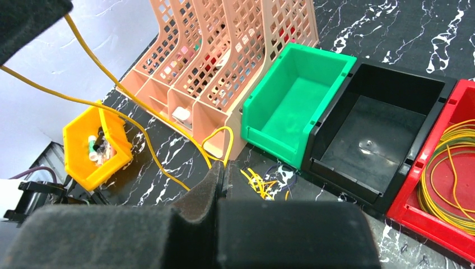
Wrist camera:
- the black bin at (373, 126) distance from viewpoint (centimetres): 38
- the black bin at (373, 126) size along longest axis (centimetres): 18
